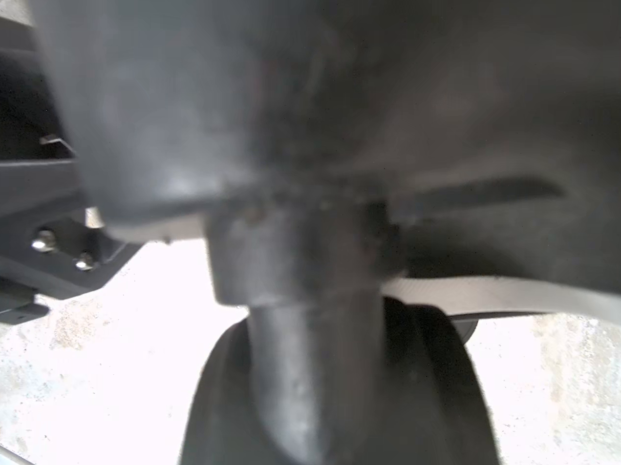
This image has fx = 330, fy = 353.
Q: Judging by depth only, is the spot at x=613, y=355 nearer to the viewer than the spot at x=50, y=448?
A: Yes
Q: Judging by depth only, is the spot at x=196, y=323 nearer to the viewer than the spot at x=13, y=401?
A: Yes
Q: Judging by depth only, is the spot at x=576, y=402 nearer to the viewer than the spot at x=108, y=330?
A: Yes
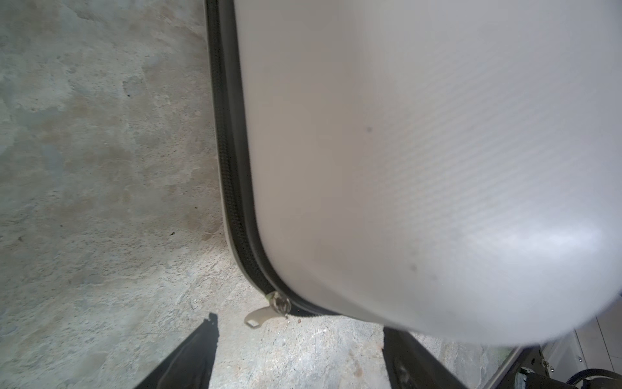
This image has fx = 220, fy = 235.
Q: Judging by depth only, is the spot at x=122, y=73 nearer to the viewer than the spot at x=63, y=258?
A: No
